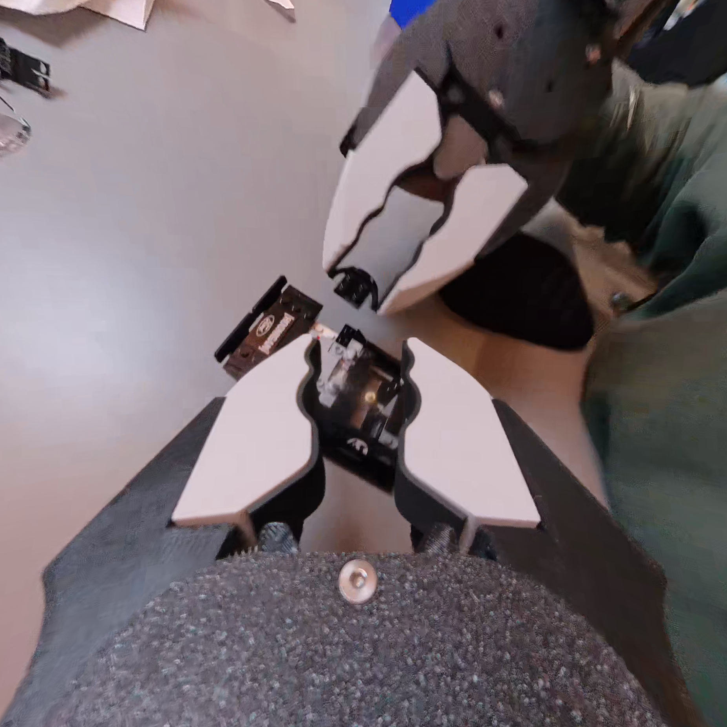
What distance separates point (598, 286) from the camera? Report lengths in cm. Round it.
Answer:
186
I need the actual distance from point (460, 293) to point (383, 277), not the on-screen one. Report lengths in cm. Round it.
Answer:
7
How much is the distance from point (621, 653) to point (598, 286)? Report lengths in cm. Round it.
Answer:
231
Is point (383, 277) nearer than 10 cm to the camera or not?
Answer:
no
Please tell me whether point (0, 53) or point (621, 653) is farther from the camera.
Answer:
point (0, 53)
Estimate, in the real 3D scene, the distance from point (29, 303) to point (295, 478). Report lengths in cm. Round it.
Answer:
18
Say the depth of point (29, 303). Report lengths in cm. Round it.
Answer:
16
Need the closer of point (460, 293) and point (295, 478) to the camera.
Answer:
point (295, 478)
